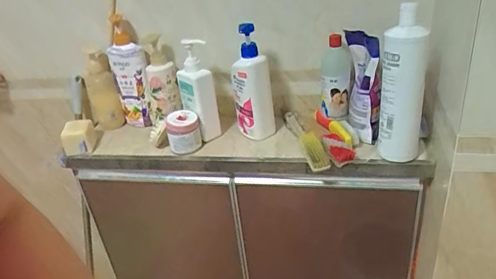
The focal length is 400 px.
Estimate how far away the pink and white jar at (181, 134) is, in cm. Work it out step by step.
Edge pixels: (182, 109), (182, 154)
Actual size ≈ 9.9 cm
Apparent size = 154 - 109 = 45 px
Depth = focal length * actual size / apparent size = 400 * 9.9 / 45 = 88.0 cm
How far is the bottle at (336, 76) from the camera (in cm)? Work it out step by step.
Edge pixels: (337, 33), (335, 119)
Actual size ≈ 18.6 cm
Apparent size = sqrt((337 - 335)^2 + (119 - 33)^2) = 86 px
Depth = focal length * actual size / apparent size = 400 * 18.6 / 86 = 86.5 cm
